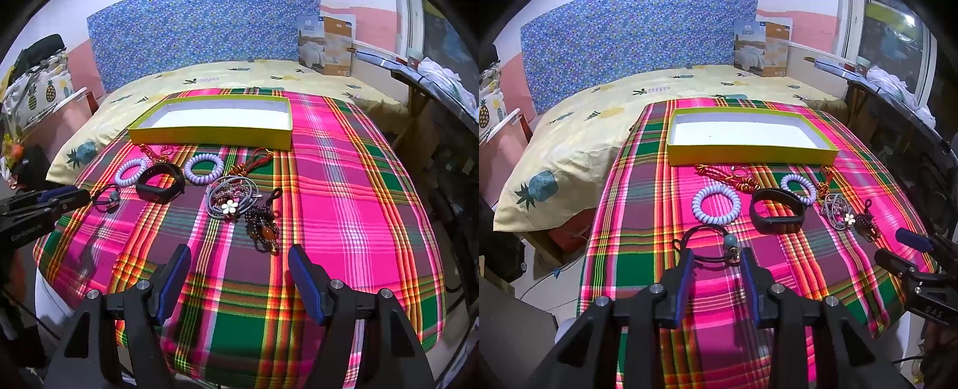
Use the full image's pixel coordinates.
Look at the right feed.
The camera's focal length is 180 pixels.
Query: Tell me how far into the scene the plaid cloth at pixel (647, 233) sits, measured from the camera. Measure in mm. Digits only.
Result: 178
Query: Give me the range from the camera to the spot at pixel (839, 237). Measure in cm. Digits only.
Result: 18.5
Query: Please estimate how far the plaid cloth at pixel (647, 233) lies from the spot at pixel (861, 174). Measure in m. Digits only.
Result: 0.386
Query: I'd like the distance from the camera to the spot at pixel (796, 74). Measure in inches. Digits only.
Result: 46.8
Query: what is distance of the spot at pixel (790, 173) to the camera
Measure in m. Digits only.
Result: 0.255
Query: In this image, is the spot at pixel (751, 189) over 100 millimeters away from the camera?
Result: Yes
